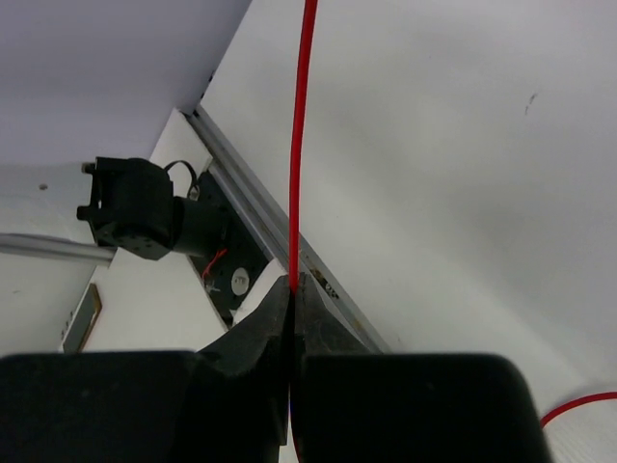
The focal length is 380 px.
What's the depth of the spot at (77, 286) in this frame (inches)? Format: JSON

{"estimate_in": 29.9}

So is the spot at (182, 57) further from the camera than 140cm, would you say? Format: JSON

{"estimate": false}

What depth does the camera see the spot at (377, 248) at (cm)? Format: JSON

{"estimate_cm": 29.9}

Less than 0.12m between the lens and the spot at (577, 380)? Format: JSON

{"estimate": false}

